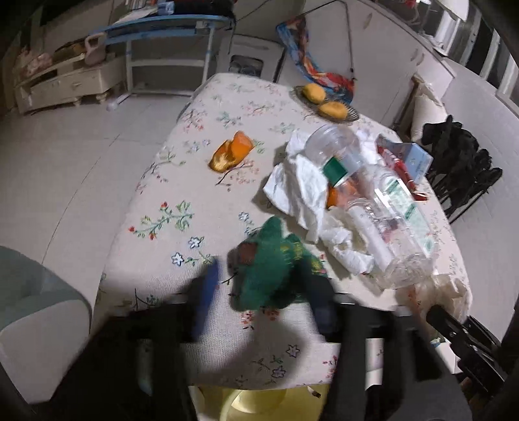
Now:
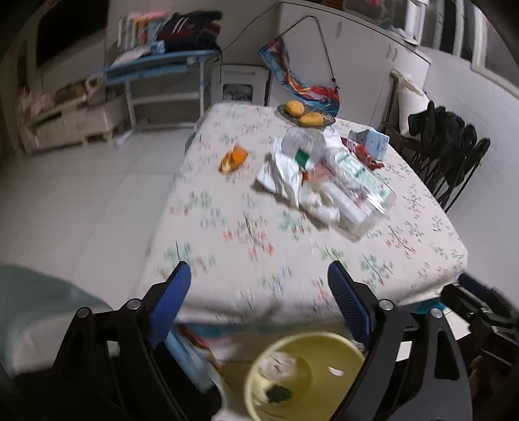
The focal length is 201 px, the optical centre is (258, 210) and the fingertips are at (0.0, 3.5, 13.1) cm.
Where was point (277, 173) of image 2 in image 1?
[295, 188]
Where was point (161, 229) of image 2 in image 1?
[114, 261]
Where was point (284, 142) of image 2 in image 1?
[311, 141]
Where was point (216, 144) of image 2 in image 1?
[211, 125]
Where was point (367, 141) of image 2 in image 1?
[408, 158]
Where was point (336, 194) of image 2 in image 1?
[375, 238]
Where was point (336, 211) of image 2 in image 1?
[368, 259]
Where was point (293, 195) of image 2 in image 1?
[314, 226]
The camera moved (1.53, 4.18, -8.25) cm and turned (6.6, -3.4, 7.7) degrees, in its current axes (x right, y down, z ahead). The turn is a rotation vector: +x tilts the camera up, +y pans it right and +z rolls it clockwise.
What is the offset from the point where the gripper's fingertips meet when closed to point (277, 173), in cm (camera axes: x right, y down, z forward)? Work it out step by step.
Same point in image 1: (295, 188)
Lens distortion: small
Corrected for the turn = (295, 188) rotated by (-6.6, 3.4, -7.7) degrees = (305, 205)
Disparity in y = 205 - 173 = 32 px
Pixels from centre = 205 - 210 = -5 px
Depth = (focal length · move down - pixels from centre · move ahead) / disparity = (201 · 4.18 - (-5) · (-8.25)) / 32 = (840.18 - 41.25) / 32 = 798.93 / 32 = 25.0 cm
Right of the camera = (x - centre x) · depth / focal length = (277 - 258) · 25.0 / 201 = 2.4 cm
Down from the camera = (y - centre y) · depth / focal length = (173 - 210) · 25.0 / 201 = -4.6 cm
From the fingertips = (right, down, depth) - fingertips = (2.4, -4.6, 25.0) - (0.0, 3.5, 13.1) = (2.4, -8.1, 11.9) cm
Between the fingers? no
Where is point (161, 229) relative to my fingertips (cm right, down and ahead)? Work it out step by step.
Same point in image 1: (114, 261)
Lens distortion: too large to triangulate
Estimated depth ≈ 19.4 cm
Right of the camera ≈ -10.3 cm
Down from the camera ≈ 2.0 cm
From the fingertips = (right, down, depth) - fingertips = (-10.3, 2.0, 19.4) - (0.0, 3.5, 13.1) = (-10.3, -1.5, 6.3) cm
Between the fingers? no
